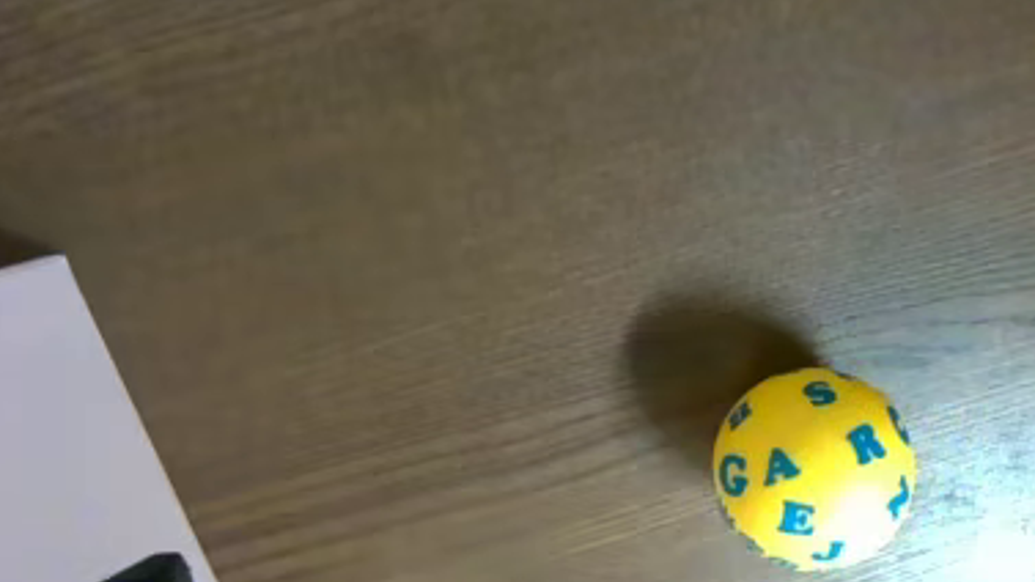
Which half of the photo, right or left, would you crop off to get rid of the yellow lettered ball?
right

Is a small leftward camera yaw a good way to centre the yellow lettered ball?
no

